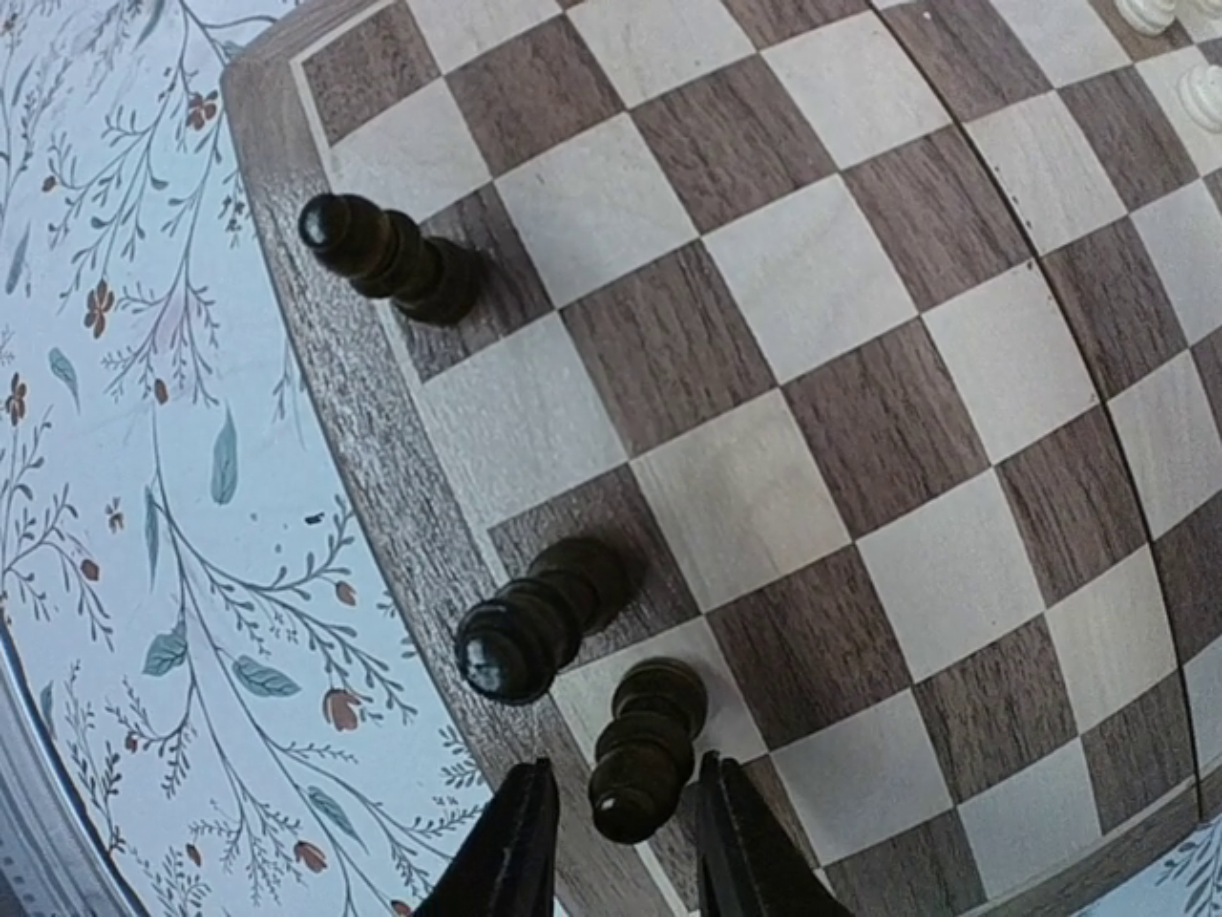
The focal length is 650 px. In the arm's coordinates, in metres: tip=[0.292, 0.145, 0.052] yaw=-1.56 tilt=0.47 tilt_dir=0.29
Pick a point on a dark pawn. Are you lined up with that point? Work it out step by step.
Dark pawn: at (367, 243)
Going straight down, the gripper lands at: (622, 787)
Error right in the image ≈ -0.033 m
Error up in the image ≈ 0.082 m
Image right, in the arm's axes = (cos(yaw), sin(yaw)) = (cos(-1.56), sin(-1.56)) = (0.011, -1.000)
Image up, in the arm's axes = (-sin(yaw), cos(yaw)) = (1.000, 0.011)
Move = error right × image right + error up × image up = -0.033 × (0.011, -1.000) + 0.082 × (1.000, 0.011) = (0.082, 0.034) m
Goal = tip + move = (0.292, 0.145) + (0.082, 0.034) = (0.374, 0.179) m
Length of the move = √(0.082² + 0.034²) = 0.089 m
Lined up (within 0.02 m)? 0.089 ≥ 0.02, so no
